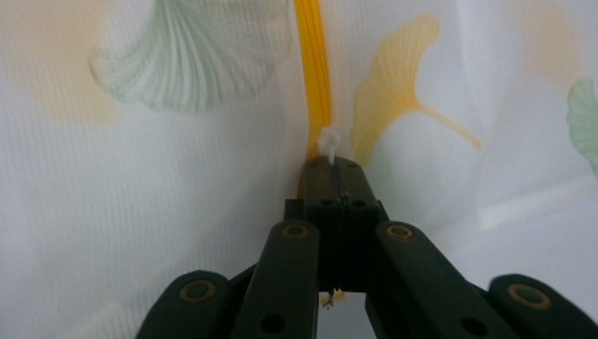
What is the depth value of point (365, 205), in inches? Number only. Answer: 3.1
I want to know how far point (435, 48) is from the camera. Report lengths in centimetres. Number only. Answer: 12.5
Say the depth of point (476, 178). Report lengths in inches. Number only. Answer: 5.6
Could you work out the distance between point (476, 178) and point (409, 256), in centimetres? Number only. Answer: 9.8
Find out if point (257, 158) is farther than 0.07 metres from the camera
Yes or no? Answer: Yes.
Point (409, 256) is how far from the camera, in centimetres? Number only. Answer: 6.4
